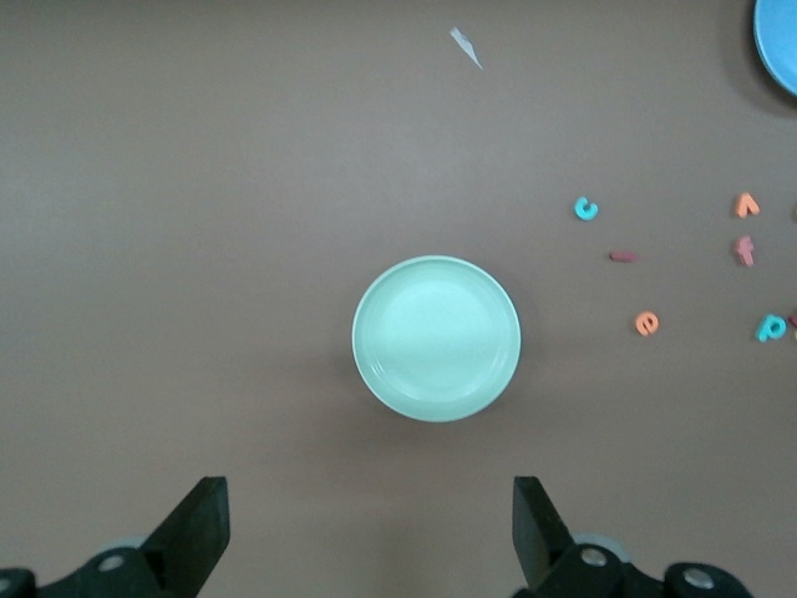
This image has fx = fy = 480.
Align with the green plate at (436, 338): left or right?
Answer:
Right.
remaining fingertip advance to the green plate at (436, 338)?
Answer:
Roughly 42.1 centimetres.
